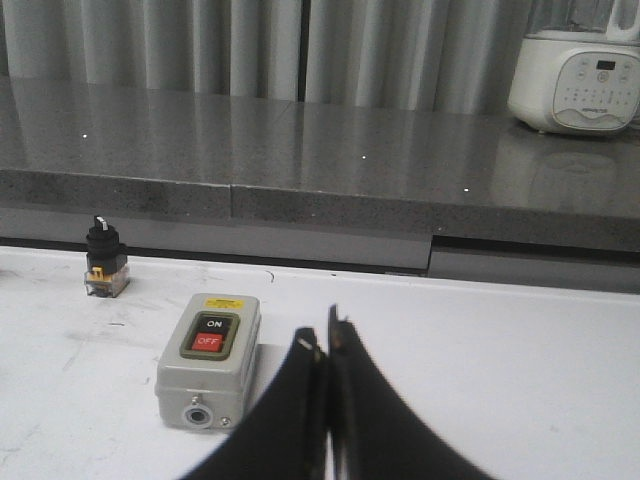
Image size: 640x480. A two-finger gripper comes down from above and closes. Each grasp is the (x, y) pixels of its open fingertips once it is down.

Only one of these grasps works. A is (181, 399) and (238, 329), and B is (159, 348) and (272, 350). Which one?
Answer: B

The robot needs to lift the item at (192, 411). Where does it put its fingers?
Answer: [[155, 353], [271, 365]]

